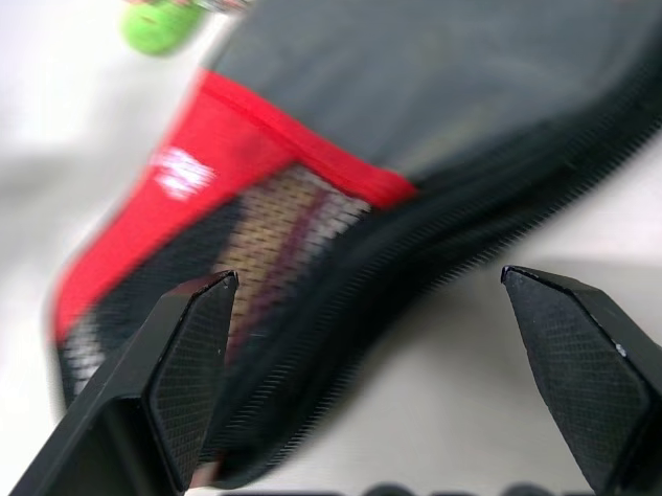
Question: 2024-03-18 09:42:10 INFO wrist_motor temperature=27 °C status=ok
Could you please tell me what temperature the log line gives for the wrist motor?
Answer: 27 °C

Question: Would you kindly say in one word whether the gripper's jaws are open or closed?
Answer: Open.

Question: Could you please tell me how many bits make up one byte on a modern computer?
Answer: Eight bits

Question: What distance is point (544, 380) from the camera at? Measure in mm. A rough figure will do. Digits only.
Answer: 89

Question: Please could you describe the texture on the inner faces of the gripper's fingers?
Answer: They have a fine, dotted or grid-like texture.

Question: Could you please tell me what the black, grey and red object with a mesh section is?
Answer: It looks like a fabric pouch or case with a zipper.

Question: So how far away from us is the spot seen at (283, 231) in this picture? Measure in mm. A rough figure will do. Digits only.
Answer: 137

